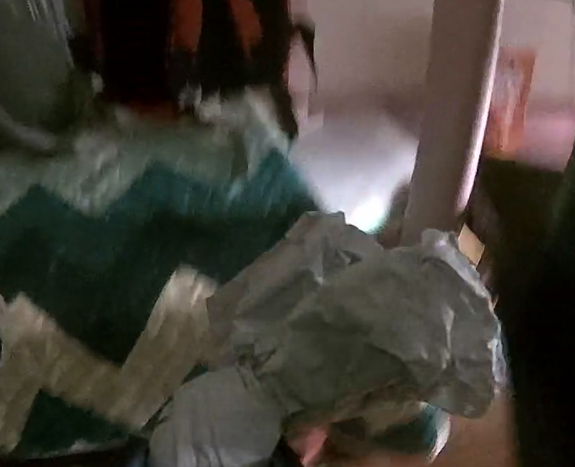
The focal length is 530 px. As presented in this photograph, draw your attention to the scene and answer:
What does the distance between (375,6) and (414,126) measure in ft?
0.714

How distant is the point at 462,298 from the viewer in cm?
11.1

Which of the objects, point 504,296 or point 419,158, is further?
point 419,158

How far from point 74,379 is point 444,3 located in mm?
450

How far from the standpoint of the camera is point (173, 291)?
1.443 ft

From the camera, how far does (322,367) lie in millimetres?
115

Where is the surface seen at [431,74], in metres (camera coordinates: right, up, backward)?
(0.124, 0.138, -0.428)

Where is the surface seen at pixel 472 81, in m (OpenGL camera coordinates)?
(0.147, 0.123, -0.391)

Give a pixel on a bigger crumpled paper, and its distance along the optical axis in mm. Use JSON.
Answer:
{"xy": [334, 326], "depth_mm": 115}

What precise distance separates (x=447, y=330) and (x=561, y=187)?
0.993ft

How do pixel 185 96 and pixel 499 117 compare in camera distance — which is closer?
pixel 185 96

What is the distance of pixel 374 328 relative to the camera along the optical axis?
0.111 m

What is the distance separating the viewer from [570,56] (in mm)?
1007

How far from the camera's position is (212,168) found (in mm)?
602

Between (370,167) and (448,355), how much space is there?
705 millimetres

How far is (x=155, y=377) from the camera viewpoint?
0.460 metres

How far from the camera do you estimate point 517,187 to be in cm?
46.2

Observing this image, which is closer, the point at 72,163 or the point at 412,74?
the point at 72,163
